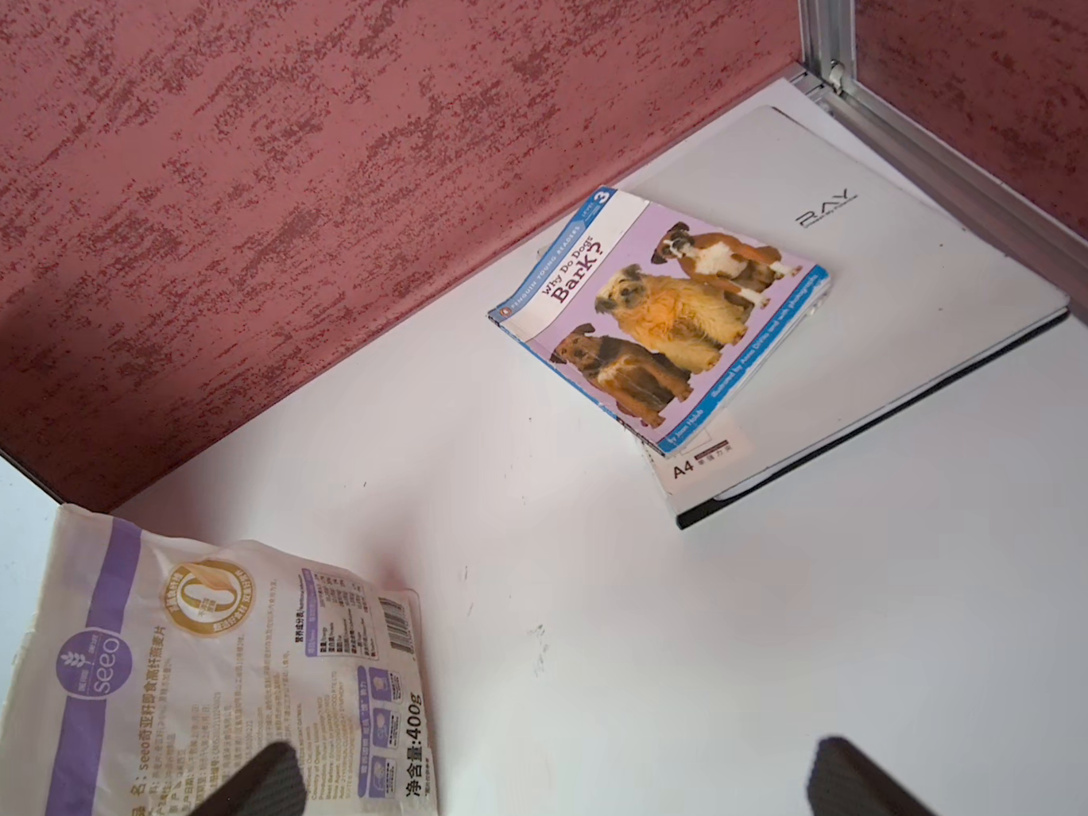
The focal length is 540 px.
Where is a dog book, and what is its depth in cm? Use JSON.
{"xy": [655, 303], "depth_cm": 39.7}
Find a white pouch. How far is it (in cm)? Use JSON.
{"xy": [194, 650], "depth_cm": 26.9}
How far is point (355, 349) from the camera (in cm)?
65.1
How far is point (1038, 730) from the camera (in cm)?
22.5
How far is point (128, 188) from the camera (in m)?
0.484
